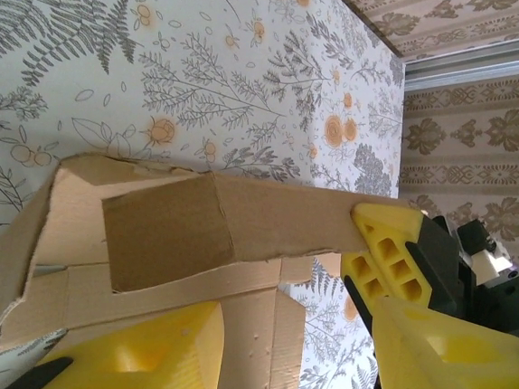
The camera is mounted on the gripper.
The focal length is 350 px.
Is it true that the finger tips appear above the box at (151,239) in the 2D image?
no
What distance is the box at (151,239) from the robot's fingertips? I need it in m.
0.055
